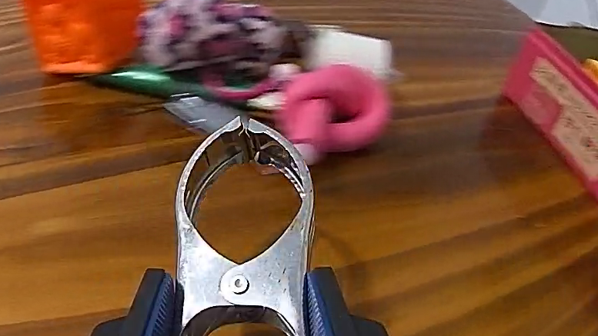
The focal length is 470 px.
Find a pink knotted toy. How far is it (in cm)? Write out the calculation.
Position in the image: (336, 108)
Opposite edges: (321, 68), (345, 151)
Apparent span = sqrt((345 - 321)^2 + (151 - 68)^2) = 86 px
Physical span: about 4.3 cm
Distance from the camera = focal length * physical span / apparent span = 470 * 4.3 / 86 = 23.5 cm
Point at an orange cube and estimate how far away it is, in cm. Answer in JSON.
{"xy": [84, 11], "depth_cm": 23.4}
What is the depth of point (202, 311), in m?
0.11
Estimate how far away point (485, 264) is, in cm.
19.4
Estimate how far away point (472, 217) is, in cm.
21.6
